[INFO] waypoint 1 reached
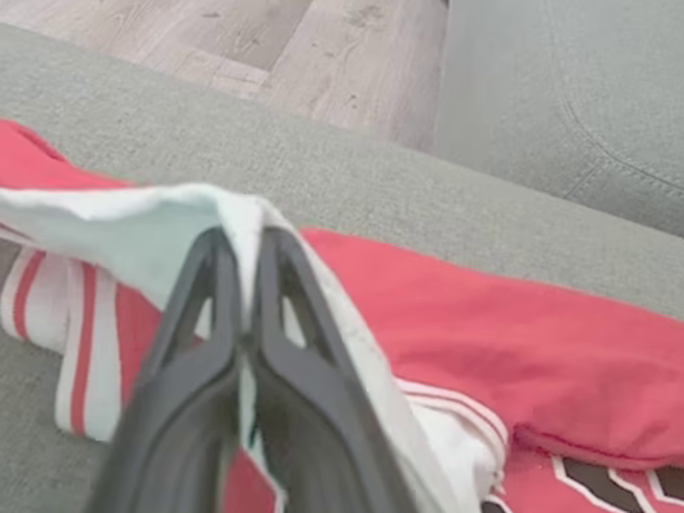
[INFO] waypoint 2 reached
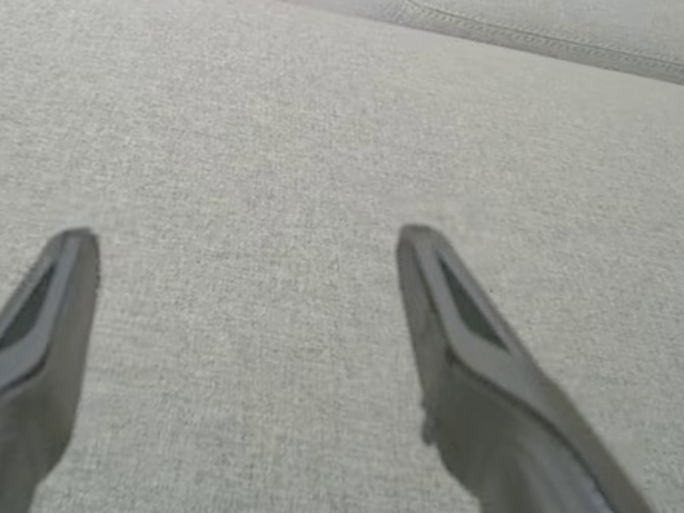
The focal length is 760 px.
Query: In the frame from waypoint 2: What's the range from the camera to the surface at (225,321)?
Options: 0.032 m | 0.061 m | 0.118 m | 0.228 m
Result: 0.228 m
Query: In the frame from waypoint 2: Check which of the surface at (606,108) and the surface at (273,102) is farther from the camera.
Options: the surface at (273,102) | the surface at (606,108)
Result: the surface at (606,108)
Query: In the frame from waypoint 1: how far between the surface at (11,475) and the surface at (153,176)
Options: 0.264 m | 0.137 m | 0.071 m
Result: 0.137 m
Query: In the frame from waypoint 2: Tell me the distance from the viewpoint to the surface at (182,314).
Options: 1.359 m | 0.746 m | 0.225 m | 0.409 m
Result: 0.225 m
